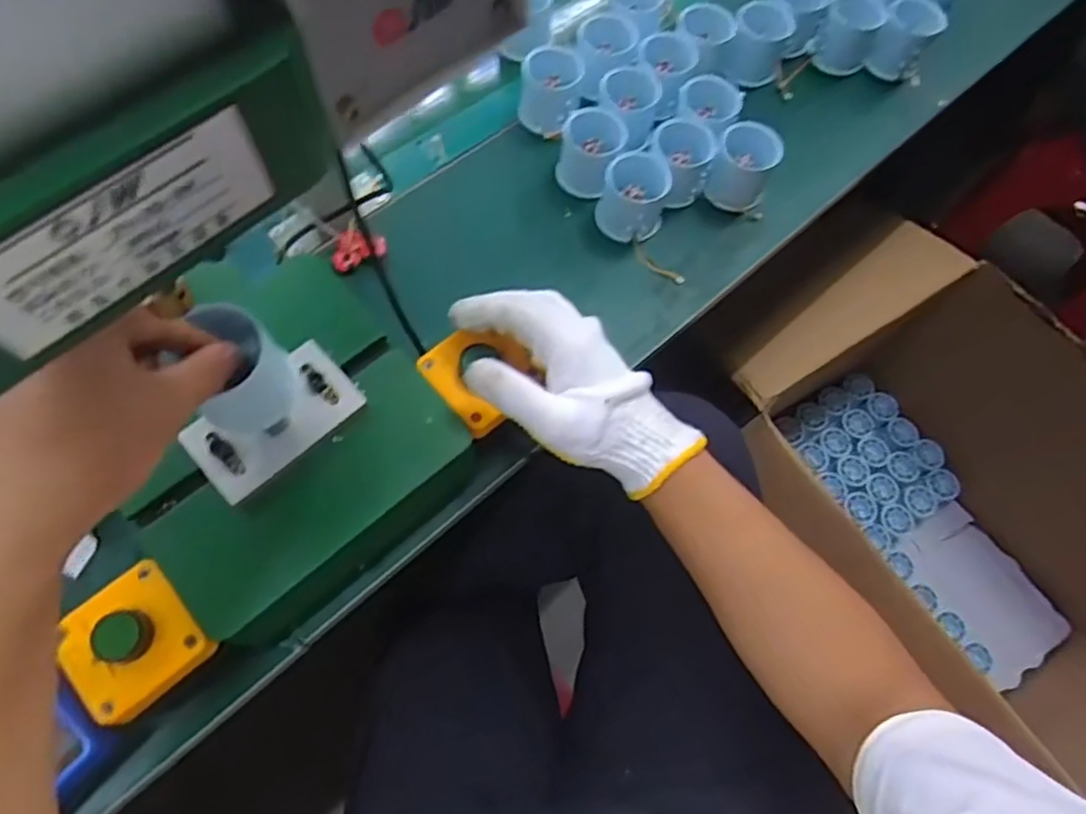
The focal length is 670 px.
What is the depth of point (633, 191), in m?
0.535
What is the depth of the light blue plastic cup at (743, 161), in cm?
58.6
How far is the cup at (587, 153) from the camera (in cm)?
57.1
